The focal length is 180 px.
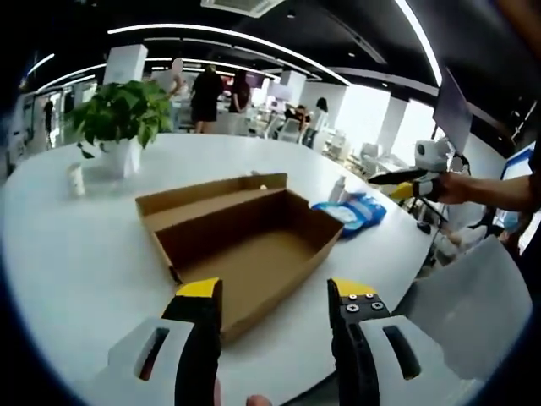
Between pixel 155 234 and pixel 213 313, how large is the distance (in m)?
0.182

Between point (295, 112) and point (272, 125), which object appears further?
point (272, 125)

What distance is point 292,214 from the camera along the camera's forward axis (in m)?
0.398

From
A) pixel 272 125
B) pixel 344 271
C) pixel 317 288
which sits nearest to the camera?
pixel 317 288

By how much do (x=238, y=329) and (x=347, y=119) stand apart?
19.473 ft

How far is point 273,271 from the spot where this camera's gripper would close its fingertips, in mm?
191

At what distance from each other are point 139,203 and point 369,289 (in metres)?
0.388

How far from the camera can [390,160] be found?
12.302 feet

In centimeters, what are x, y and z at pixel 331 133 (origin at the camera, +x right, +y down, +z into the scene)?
(153.5, -191.7, 458.0)

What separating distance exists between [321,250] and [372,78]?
608.4 cm

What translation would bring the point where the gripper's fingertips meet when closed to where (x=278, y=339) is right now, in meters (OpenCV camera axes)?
(0.005, 0.142, 0.073)

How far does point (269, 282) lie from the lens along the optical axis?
0.279 m

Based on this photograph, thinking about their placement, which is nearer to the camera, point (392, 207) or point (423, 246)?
point (423, 246)

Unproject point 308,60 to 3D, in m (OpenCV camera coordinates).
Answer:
(0.897, -4.040, 3.890)

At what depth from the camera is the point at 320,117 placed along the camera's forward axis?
3.375 meters

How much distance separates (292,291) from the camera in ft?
0.910

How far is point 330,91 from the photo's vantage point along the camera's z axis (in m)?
5.165

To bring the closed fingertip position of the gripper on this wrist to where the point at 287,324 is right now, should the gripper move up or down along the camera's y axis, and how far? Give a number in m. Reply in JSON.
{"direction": "down", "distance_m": 0.132}

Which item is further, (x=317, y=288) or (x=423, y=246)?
(x=423, y=246)

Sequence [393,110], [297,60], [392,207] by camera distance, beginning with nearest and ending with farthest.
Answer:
1. [392,207]
2. [393,110]
3. [297,60]

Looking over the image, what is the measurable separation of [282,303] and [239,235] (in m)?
0.156

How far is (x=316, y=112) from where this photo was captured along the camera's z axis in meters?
3.348

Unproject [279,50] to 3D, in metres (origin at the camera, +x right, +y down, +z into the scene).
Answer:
(0.078, -4.460, 3.876)

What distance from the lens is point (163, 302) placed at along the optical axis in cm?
19.1

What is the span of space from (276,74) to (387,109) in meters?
4.343

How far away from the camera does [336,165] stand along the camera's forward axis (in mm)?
1104

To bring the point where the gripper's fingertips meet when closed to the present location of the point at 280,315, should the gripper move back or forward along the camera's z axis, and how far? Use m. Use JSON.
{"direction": "forward", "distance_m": 0.108}
